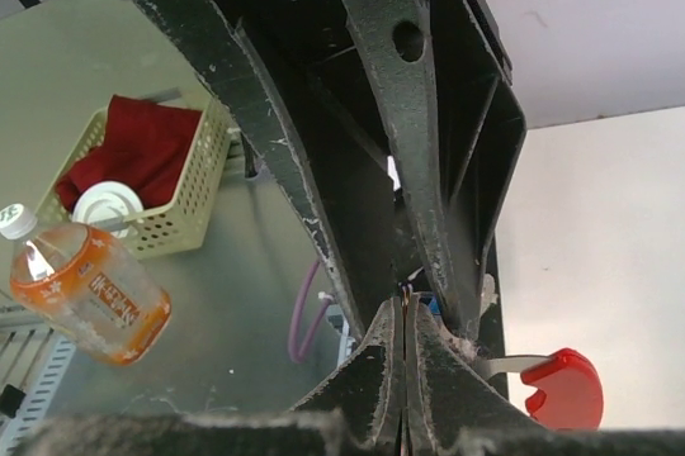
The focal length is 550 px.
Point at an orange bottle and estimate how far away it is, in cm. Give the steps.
Location: (83, 283)
Opposite edges: (45, 317), (110, 234)
Apparent size = √((110 − 45)² + (317 − 234)²) = 105 px
True size ≈ 9.7 cm
Distance from the camera = focal length × true size ÷ apparent size = 550 × 9.7 ÷ 105 = 50.8 cm
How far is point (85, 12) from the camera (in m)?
0.753
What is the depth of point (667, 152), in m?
0.636
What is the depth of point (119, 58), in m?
0.801
